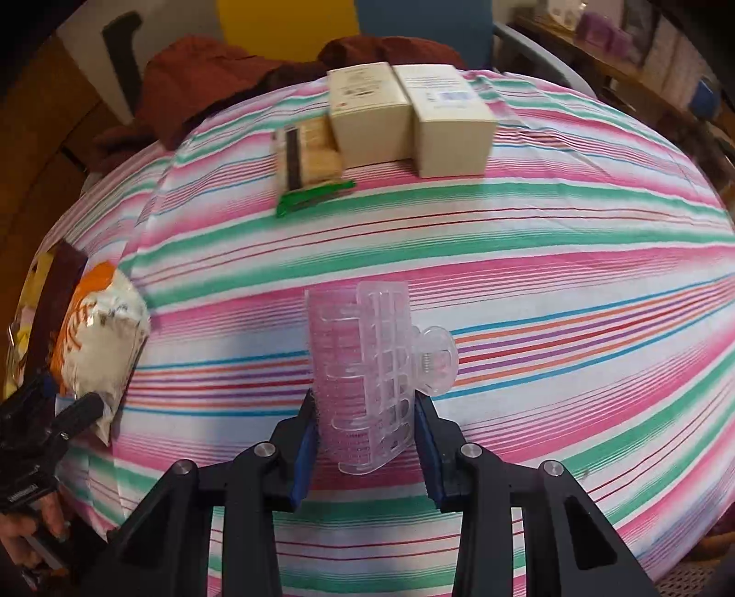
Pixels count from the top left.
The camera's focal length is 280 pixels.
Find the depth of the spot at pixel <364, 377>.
approx. 8.8 centimetres

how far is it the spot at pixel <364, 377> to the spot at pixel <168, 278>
approx. 19.0 centimetres

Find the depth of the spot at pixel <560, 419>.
approx. 12.0 centimetres

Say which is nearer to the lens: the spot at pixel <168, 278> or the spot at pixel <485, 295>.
the spot at pixel <485, 295>

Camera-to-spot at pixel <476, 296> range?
approx. 15.1 centimetres

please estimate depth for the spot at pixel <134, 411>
approx. 15.0 centimetres

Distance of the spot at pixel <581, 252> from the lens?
approx. 14.9 centimetres

